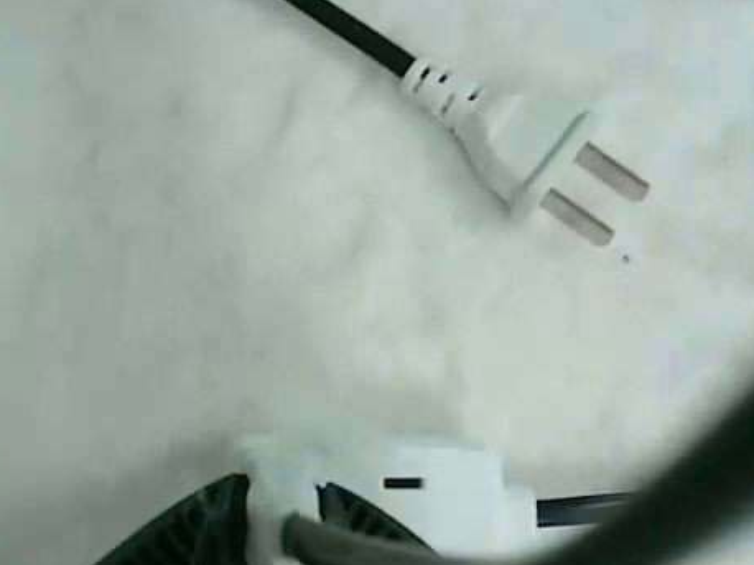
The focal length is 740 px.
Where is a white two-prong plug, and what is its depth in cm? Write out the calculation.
Pixel: (521, 139)
Edges: (502, 199), (538, 97)
Size in pixels = √((538 − 502)² + (199 − 97)²) = 108 px
Actual size ≈ 2.1 cm
Depth = focal length × actual size ÷ size in pixels = 740 × 2.1 ÷ 108 = 14.4 cm
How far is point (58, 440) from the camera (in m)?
0.146
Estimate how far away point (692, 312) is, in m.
0.148
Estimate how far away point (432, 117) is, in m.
0.151
